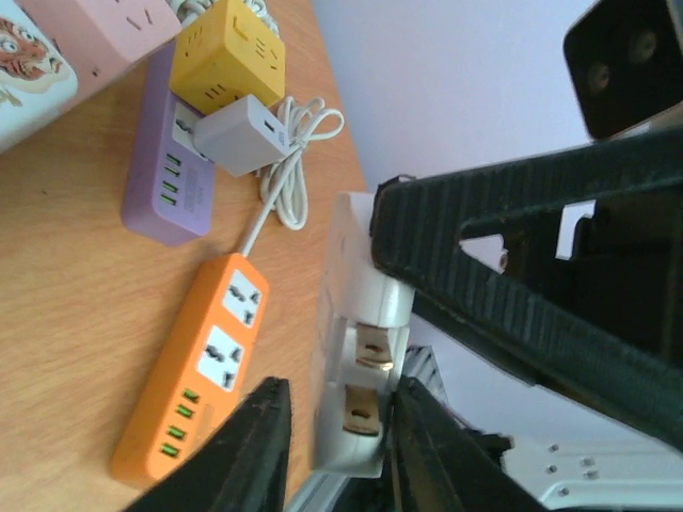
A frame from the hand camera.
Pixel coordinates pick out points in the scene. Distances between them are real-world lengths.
Euclidean distance point column 89, row 298 to point column 433, row 182: 9 inches
point column 89, row 298 camera distance: 9 inches
point column 176, row 352 range from camera: 10 inches
more distant: point column 88, row 484 or point column 376, row 90: Point column 376, row 90
point column 433, row 182 depth value: 3 inches
lens-to-point column 183, row 211 distance: 11 inches
range to point column 283, row 230: 17 inches
